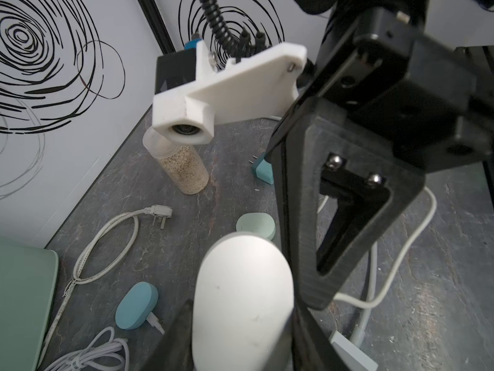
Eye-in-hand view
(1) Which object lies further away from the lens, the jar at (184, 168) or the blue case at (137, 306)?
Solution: jar
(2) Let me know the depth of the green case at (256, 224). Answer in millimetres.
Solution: 314
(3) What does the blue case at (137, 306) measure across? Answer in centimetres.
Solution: 4.4
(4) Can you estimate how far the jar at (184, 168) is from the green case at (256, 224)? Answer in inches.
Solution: 5.8
